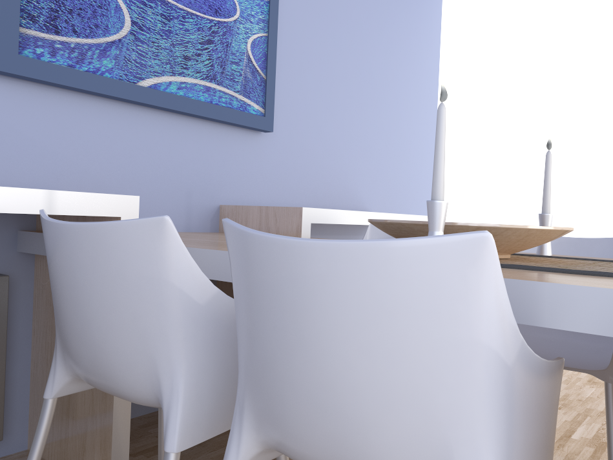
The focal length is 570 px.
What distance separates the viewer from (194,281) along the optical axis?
1.06m

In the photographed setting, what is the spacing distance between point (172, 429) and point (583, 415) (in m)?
2.08

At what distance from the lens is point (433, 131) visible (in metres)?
4.21

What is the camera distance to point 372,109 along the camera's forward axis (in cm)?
351

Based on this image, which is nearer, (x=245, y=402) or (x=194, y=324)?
(x=245, y=402)

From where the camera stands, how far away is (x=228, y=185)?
2559 mm

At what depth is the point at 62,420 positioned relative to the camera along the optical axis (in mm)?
1755

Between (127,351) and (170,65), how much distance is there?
1409 mm

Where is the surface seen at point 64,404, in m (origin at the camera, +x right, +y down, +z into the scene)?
(-0.74, 0.53, 1.75)

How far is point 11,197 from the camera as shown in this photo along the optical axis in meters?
1.34

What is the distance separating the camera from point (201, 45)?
2299mm

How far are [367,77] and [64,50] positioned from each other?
6.59 feet

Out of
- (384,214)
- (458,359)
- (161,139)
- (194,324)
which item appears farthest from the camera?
(384,214)

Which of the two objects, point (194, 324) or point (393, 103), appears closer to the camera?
point (194, 324)

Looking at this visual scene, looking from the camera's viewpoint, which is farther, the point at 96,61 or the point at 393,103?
the point at 393,103

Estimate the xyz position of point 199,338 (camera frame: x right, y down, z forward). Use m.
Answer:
(-0.20, 0.20, 1.07)

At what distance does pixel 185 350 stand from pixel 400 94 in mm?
3060

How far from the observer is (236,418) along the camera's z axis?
3.13 feet

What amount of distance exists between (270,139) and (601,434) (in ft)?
6.19

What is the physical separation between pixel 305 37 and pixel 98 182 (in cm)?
143

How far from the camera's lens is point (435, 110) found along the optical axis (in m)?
4.21

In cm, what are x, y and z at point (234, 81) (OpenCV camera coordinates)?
(-31, -64, 246)

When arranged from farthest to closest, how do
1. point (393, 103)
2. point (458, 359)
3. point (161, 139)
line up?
1. point (393, 103)
2. point (161, 139)
3. point (458, 359)
